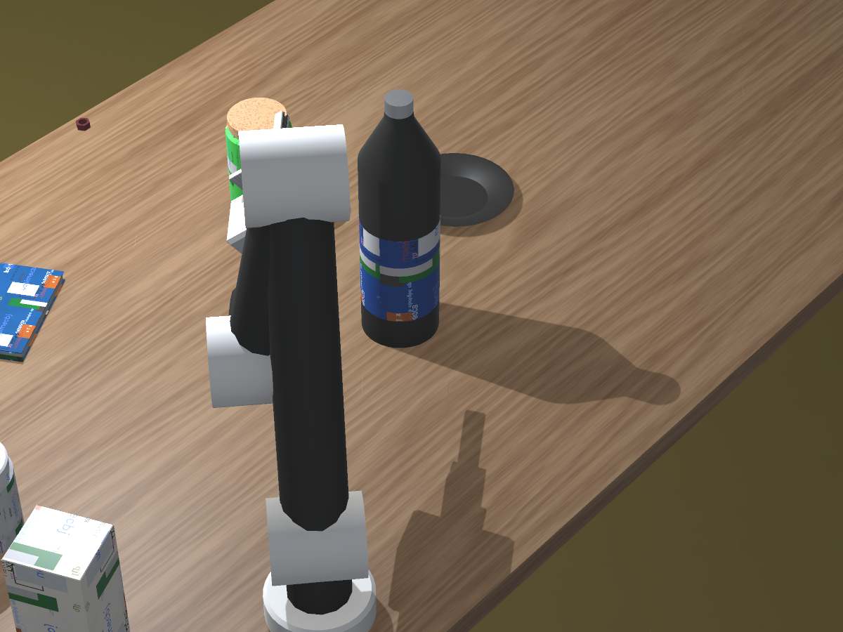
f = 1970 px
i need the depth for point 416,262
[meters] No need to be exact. 2.1 m
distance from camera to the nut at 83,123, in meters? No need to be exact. 2.5 m
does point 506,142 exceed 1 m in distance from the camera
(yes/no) Yes
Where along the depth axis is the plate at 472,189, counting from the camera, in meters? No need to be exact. 2.4 m
